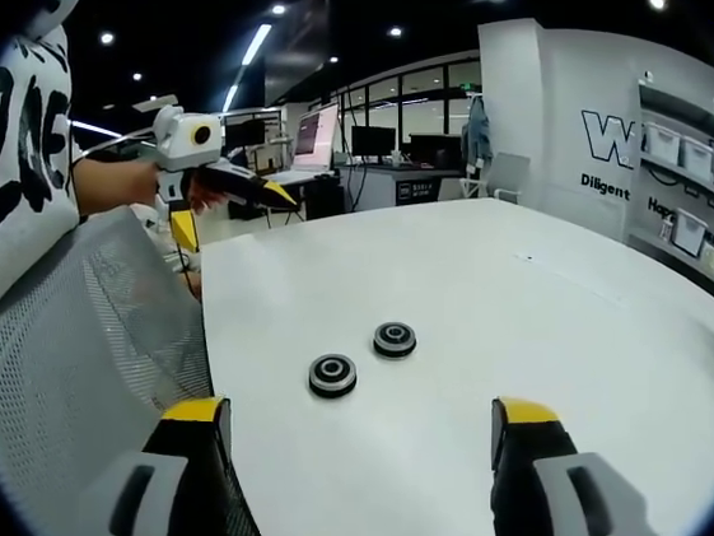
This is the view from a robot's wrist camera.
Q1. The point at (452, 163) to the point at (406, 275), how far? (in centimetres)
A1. Looks like 245.1 cm.

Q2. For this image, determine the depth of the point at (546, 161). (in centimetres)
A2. 180.7 cm or so.

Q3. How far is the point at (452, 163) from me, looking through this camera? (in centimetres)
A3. The depth is 245.0 cm.

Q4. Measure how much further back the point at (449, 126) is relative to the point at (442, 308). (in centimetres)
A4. 293.3 cm farther.

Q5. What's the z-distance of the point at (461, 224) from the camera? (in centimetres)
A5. I'd estimate 69.3 cm.

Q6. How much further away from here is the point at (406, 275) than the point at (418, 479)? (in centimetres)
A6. by 28.3 cm

